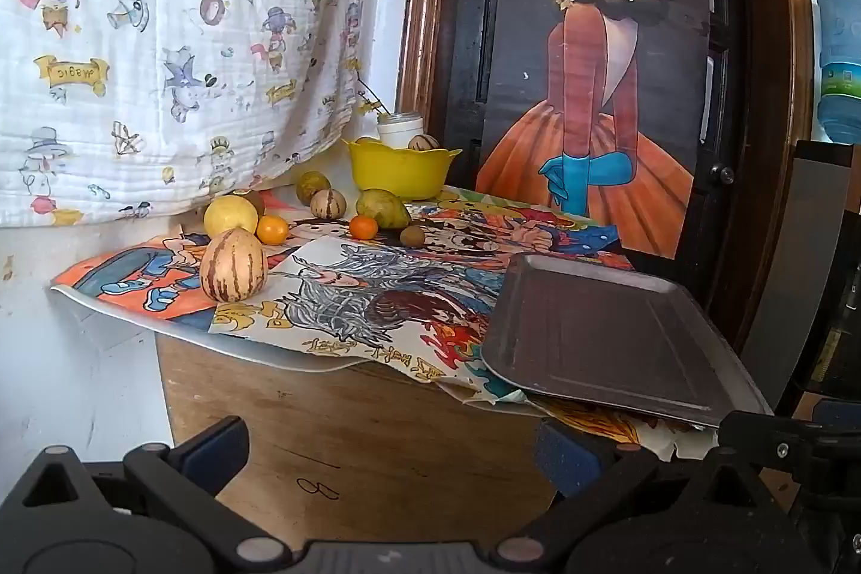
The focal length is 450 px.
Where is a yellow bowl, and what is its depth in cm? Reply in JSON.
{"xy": [411, 173], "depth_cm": 73.3}
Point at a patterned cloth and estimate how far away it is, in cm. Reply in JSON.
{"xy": [108, 60], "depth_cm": 26.1}
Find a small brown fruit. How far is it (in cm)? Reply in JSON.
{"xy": [328, 203], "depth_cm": 58.4}
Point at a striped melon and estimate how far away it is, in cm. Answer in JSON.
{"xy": [235, 260], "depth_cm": 29.2}
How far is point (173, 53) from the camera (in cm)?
32.2
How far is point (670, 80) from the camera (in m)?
0.88
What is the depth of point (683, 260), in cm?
104.4
